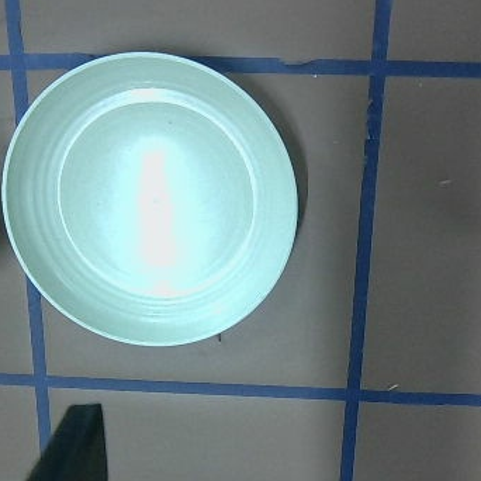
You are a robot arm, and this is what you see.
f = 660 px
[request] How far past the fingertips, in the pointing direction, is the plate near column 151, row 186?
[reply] 302 millimetres
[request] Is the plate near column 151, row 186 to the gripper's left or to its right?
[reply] left
